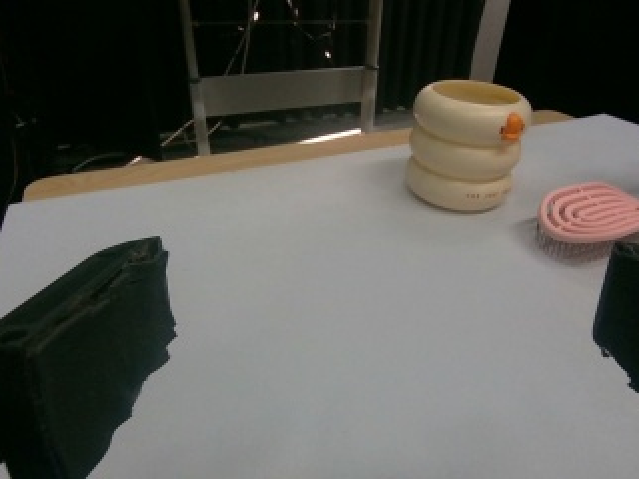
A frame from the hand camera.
(1) Planning a pinch grasp: is the cup narrower than the 0.05m finger gap? True or false?
Solution: false
(2) Estimate the camera's range to the hairbrush. Use m.
Solution: Its depth is about 0.347m.
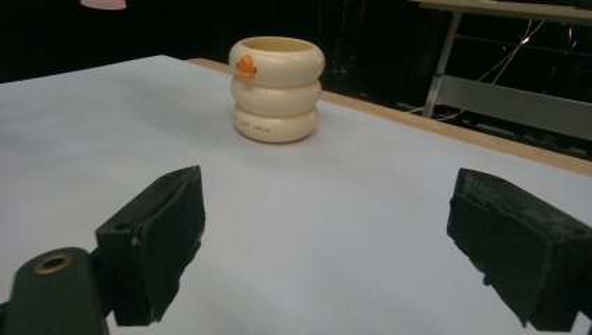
(3) Estimate the camera's range to the cup. Use m.
Solution: Its depth is about 0.292m.
